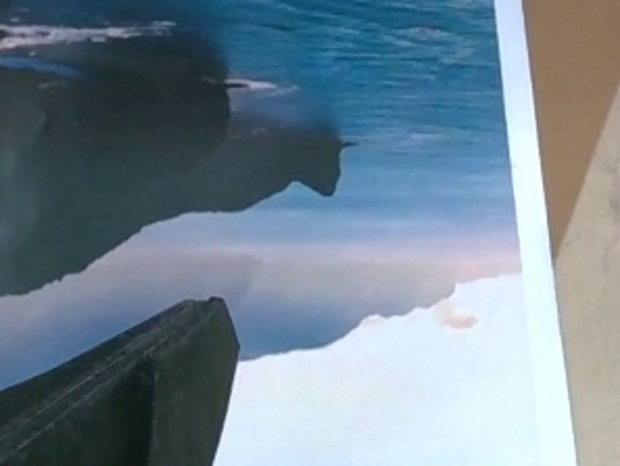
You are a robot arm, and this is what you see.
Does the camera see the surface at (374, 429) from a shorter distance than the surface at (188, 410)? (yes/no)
no
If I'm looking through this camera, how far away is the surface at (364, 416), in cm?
It's 42.0 cm away.
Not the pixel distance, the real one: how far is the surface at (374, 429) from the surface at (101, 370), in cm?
Around 31.6 cm.
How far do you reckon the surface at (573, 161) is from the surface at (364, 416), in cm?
About 17.0 cm apart.
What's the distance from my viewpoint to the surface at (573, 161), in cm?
I'd say 46.1 cm.
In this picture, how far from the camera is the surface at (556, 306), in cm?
Its depth is about 44.8 cm.
